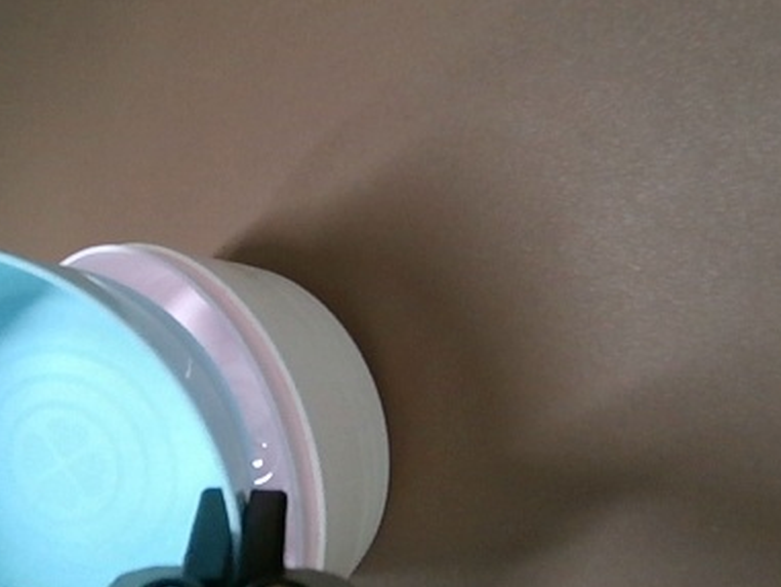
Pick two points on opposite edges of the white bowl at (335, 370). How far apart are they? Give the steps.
Actual span ≈ 9.3 cm
Edges: (168, 248), (378, 526)
Apparent span = √((378 − 168)² + (526 − 248)²) = 348 px
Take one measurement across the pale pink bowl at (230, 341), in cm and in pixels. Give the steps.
Actual span ≈ 9.3 cm
Edges: (171, 249), (377, 528)
Apparent span = √((377 − 171)² + (528 − 249)²) = 347 px
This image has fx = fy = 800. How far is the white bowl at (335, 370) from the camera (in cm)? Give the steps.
Distance = focal length × actual span ÷ apparent span = 800 × 9.3 ÷ 348 = 21.4 cm
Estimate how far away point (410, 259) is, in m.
0.216
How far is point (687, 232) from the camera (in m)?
0.170
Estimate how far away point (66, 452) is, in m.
0.201
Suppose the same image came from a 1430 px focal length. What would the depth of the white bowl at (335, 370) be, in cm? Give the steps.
Distance = focal length × actual span ÷ apparent span = 1430 × 9.3 ÷ 348 = 38.2 cm
